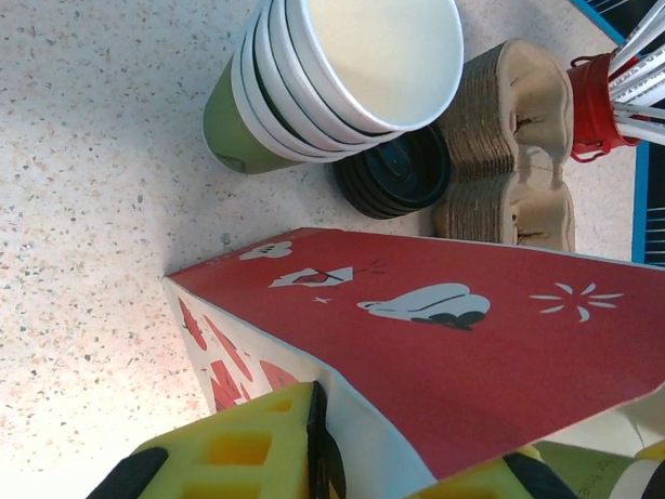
How much greater is the camera distance to the spot at pixel x=546, y=57 than to the spot at pixel x=357, y=423? Something like 29.5 cm.
how far the spot at pixel x=171, y=103 from the spot at pixel x=622, y=48 About 40.5 cm.
For this image, determine the depth of the spot at pixel x=174, y=372. It's 28.5 cm away.
How far back from the lens is the spot at pixel x=657, y=73? Somewhere near 42.3 cm.
how much further is the spot at pixel x=171, y=103 than the spot at pixel x=394, y=74 from the cam 8.2 cm behind.
